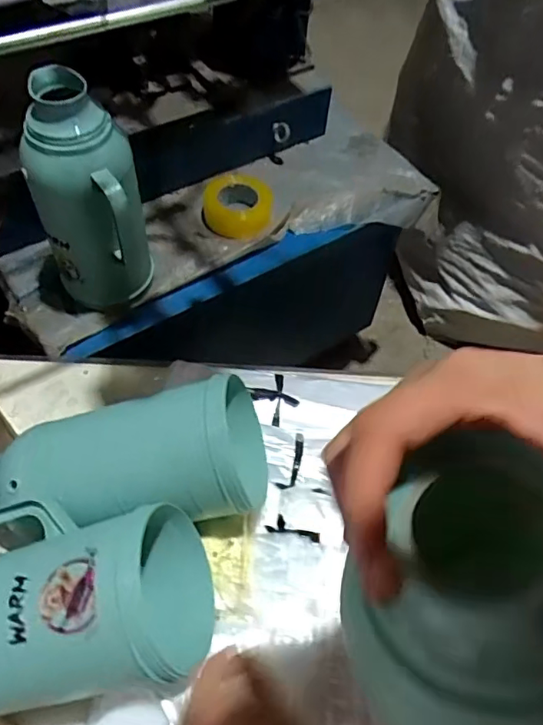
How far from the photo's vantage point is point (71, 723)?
2.021 ft

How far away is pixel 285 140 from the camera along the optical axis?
3.874 ft

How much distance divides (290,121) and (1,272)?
63.8 cm

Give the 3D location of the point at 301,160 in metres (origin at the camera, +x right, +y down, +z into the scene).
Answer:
(0.067, -0.451, 1.239)

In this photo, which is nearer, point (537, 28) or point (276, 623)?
point (276, 623)

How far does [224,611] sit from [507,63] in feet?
3.78

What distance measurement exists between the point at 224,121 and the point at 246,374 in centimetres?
51.6

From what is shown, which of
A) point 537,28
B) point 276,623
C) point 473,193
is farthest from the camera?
point 473,193

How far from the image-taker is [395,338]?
172.6 centimetres

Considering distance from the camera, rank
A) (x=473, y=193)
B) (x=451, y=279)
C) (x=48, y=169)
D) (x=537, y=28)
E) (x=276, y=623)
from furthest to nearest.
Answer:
1. (x=451, y=279)
2. (x=473, y=193)
3. (x=537, y=28)
4. (x=48, y=169)
5. (x=276, y=623)

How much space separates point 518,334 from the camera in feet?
4.98

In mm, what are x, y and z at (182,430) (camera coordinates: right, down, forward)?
(-99, 76, 621)

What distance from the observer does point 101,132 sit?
737mm

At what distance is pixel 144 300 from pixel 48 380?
8.36 inches

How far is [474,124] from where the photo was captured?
131.9cm

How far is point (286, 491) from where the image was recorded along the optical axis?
72.0cm

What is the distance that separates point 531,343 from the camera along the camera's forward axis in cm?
150.1

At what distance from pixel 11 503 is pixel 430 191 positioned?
964 millimetres

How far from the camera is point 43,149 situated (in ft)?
2.37

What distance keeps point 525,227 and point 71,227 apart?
3.369ft

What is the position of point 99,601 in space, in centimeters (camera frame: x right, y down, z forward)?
(-14.8, 20.6, 48.2)

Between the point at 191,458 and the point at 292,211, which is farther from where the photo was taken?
the point at 292,211
